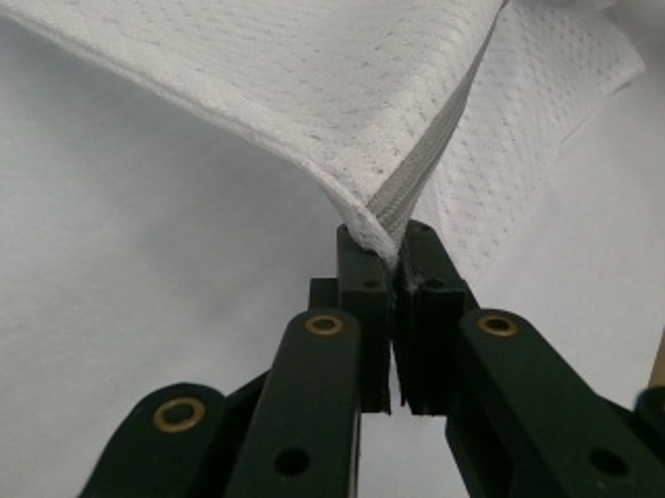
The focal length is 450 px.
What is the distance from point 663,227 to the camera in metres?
0.230

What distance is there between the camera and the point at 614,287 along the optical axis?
19.9cm

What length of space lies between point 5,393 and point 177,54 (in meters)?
0.097

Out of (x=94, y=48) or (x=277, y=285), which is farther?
(x=277, y=285)

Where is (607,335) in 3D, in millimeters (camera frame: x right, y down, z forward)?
(116, 36, 188)

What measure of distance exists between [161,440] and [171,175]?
0.092 meters

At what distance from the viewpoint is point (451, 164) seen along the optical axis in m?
0.174

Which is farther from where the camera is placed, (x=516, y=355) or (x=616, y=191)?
(x=616, y=191)

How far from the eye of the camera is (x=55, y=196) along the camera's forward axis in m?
0.117

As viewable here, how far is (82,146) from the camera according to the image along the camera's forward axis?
123mm

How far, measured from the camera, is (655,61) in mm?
282

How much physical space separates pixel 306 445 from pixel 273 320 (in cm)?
8.0

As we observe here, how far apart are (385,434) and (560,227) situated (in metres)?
0.122

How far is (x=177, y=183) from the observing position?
0.131 meters

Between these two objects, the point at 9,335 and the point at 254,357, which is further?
the point at 254,357

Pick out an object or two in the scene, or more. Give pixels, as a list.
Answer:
- bag (364, 115)
- zipper (416, 177)

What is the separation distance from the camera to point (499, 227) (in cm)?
17.7

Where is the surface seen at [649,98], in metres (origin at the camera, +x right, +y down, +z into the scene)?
(0.188, -0.089, 0.263)
